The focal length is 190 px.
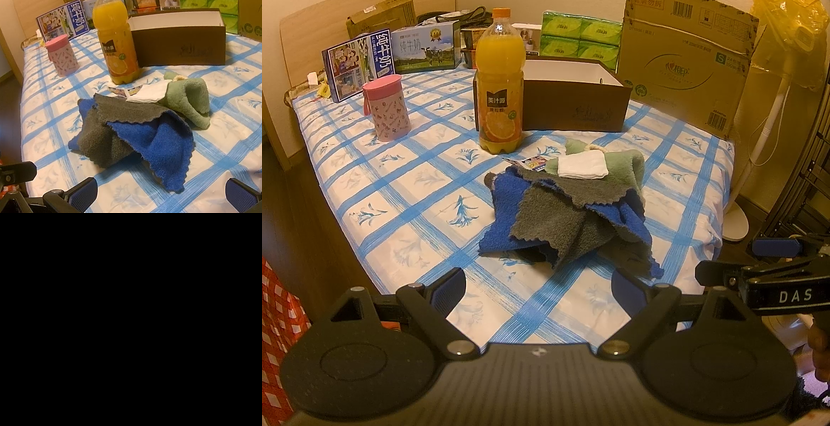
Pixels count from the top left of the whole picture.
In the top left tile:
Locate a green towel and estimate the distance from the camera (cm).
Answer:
(194, 100), 35.5 cm

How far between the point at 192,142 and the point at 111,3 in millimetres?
370

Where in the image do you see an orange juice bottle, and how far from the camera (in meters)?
(115, 39), 0.474 meters

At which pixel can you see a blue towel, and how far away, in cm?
[162, 139], 29.0 cm

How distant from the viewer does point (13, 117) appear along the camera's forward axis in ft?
5.793

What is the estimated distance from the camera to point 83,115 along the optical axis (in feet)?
1.225

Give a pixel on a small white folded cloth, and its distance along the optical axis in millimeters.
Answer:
[150, 93], 378 millimeters

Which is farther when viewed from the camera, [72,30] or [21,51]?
[21,51]

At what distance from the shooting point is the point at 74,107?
0.518 meters

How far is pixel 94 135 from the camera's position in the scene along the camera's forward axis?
0.964 ft

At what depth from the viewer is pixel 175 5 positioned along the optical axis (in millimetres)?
842

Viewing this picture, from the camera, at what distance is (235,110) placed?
0.358 metres

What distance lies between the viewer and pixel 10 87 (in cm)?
238.7

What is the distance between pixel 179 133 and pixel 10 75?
10.069 feet

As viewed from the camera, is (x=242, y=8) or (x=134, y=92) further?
(x=242, y=8)

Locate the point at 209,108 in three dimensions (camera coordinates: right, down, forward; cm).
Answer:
(15.1, 0.2, 36.0)

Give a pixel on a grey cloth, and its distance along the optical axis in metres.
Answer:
[106, 145], 0.298 metres

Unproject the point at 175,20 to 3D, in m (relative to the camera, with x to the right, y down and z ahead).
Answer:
(0.156, -0.333, 0.697)

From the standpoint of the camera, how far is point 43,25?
1.006 m

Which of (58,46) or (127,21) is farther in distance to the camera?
(58,46)

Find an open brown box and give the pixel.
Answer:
(180, 48)

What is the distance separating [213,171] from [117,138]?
0.509ft

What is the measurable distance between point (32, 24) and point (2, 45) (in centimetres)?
38.9
